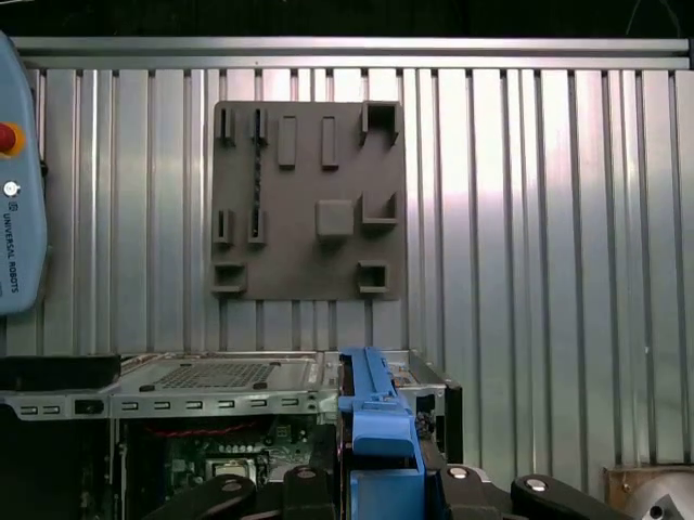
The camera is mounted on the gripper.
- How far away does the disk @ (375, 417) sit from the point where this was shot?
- ~128 mm
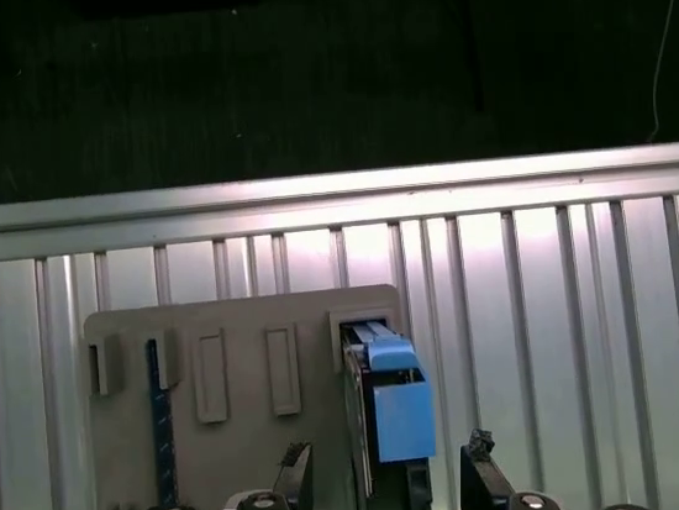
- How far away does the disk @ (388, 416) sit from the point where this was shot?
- ~170 mm
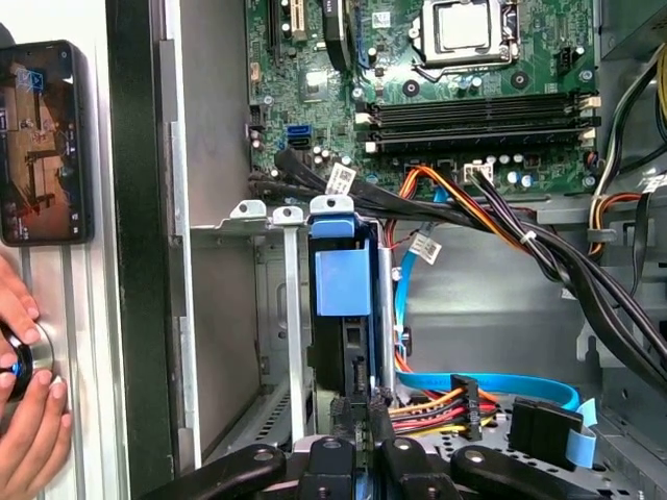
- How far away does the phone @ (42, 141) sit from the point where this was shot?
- ~338 mm
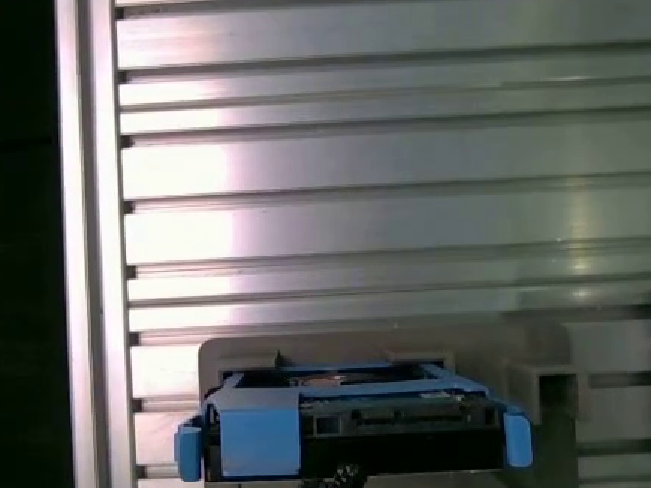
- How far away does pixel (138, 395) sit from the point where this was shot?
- ~342 mm
